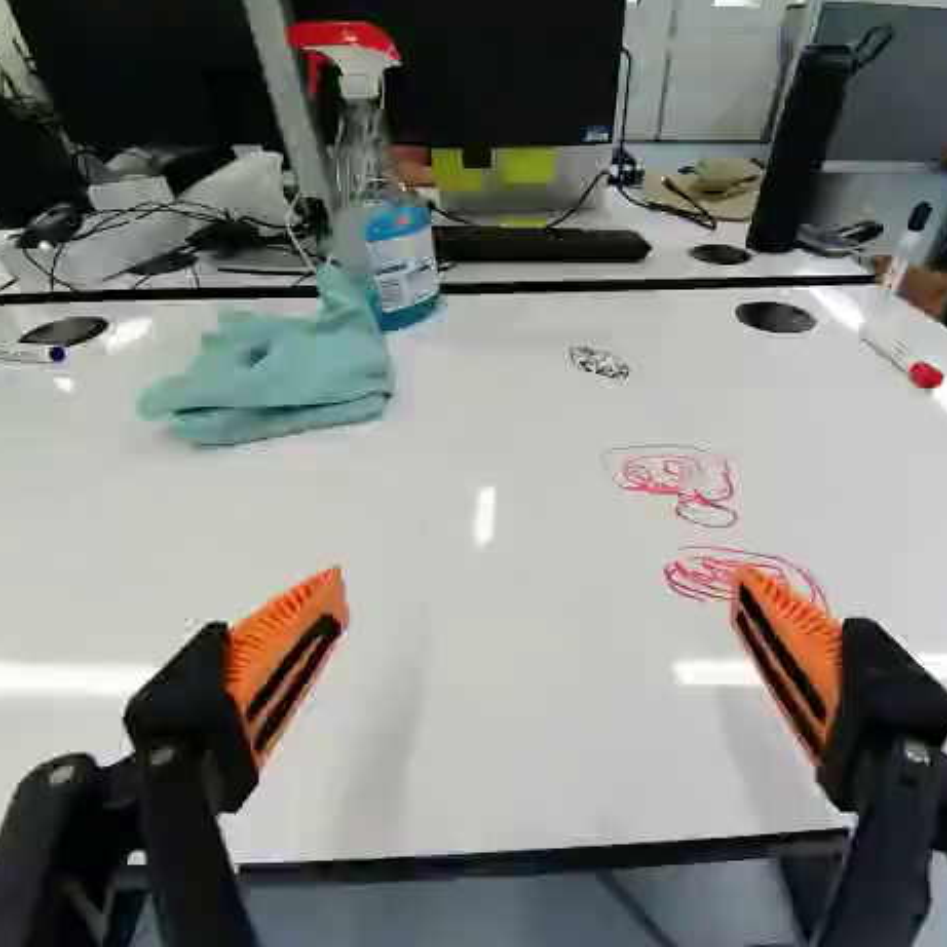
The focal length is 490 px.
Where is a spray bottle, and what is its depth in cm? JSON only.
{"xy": [383, 208], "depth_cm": 49.2}
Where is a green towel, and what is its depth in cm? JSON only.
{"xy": [270, 376], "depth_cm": 40.9}
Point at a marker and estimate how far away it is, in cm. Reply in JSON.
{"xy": [5, 352], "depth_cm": 49.8}
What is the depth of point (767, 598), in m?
0.154
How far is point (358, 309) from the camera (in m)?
0.503
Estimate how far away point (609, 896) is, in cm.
75.2
